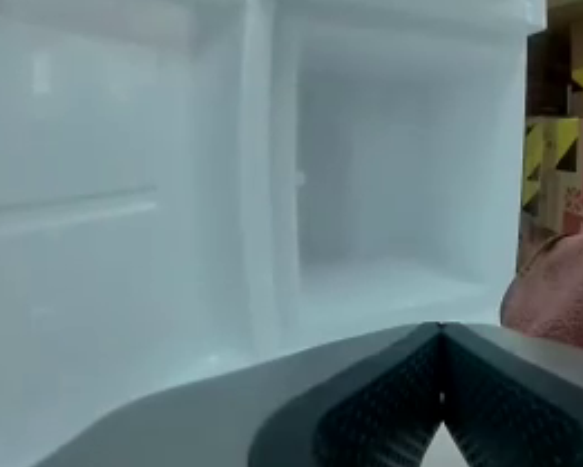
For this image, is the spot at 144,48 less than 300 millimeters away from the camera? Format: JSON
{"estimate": true}
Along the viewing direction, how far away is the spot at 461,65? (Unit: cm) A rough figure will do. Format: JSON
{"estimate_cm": 33}
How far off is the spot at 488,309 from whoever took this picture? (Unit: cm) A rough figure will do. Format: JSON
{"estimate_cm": 37}
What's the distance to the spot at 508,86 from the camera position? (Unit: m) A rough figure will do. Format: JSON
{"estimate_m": 0.29}
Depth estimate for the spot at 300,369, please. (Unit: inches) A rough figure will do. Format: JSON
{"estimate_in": 4}
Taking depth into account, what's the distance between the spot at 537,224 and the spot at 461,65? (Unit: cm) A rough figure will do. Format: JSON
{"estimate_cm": 33}
